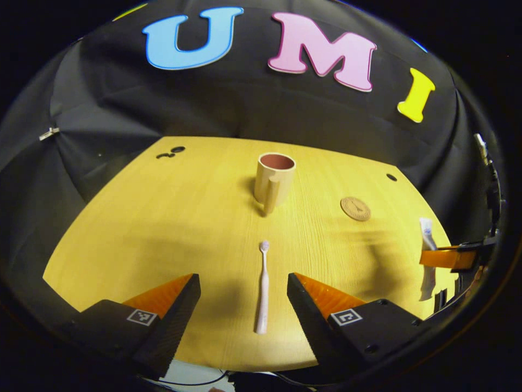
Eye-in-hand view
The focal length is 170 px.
width of the cup in cm? Tell me briefly.
Answer:
Around 7.3 cm across.
Compute the norm of the vector from the toothbrush @ (265, 243) to the cup @ (274, 164). Answer in cm. Tell me briefly.
Answer:
About 19.7 cm apart.
Give me the depth of the toothbrush @ (265, 243). Answer in cm. Tell me briefly.
Answer:
Roughly 29.1 cm.
Report the depth value at the round cork coaster. Answer in cm. Tell me briefly.
Answer:
Roughly 37.3 cm.
Tell me how far into the scene the cup sits, measured from the camera. Answer in cm. Tell me briefly.
Answer:
Looks like 37.6 cm.
